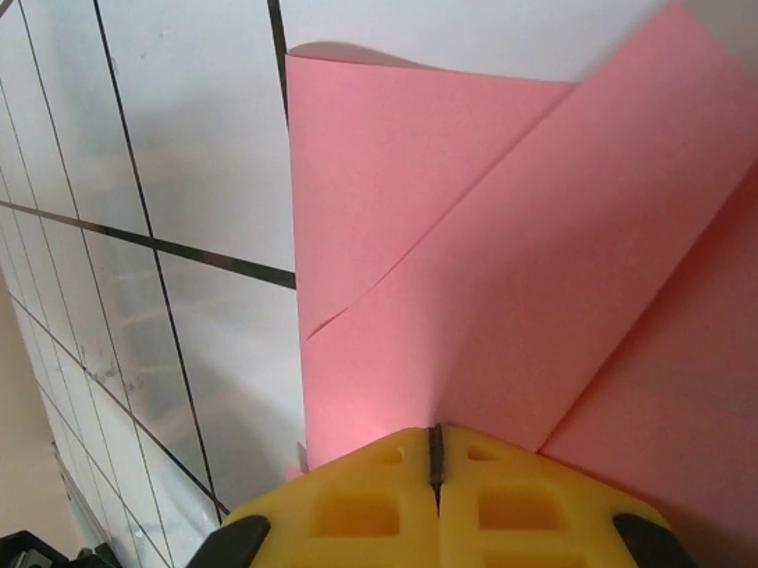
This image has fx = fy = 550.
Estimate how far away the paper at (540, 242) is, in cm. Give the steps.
Actual size ≈ 4.5 cm
Edges: (526, 83), (556, 424)
Apparent size = √((556 - 526)² + (424 - 83)²) = 342 px
Depth = focal length × actual size / apparent size = 550 × 4.5 / 342 = 7.2 cm
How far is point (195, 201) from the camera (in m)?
0.147
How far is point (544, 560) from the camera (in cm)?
5.8
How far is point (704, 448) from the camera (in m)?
0.061
